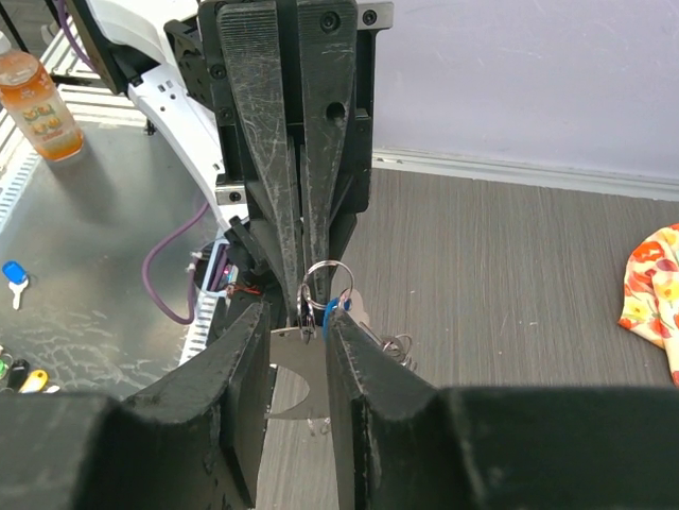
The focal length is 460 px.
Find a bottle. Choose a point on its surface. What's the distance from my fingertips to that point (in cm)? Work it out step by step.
Where the fingertips would meet: pixel (295, 316), depth ≈ 14.9 cm
Bottle: pixel (21, 82), depth ≈ 64.7 cm
Ahead = object depth - fingertip depth = 64.7 - 14.9 = 49.8 cm
Right of the fingertips ≈ -40.1 cm
Down from the fingertips ≈ -27.2 cm
Total distance = √(ahead² + right² + down²) = √(49.8² + (-40.1)² + (-27.2)²) = 69.5 cm
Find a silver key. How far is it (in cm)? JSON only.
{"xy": [15, 287], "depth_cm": 65.6}
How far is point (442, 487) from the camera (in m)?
0.04
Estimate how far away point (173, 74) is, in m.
0.50
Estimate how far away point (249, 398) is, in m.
0.10
